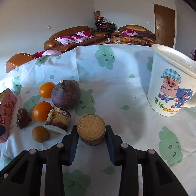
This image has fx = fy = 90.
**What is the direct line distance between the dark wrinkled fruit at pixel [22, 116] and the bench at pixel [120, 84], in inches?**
roughly 8.0in

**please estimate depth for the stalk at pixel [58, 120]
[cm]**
The depth is 10.7cm.

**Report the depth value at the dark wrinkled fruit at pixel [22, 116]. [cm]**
I'd say 12.4cm.

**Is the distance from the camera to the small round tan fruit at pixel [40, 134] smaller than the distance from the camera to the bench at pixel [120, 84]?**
yes

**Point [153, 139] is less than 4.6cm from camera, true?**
no

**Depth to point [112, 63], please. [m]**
Close to 0.197m.

